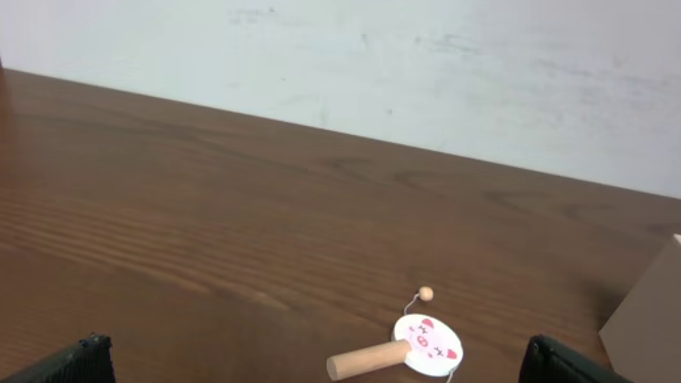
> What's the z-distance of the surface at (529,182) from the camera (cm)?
58.0 cm.
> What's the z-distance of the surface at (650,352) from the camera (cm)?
29.3 cm.
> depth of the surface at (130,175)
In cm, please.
43.3 cm.
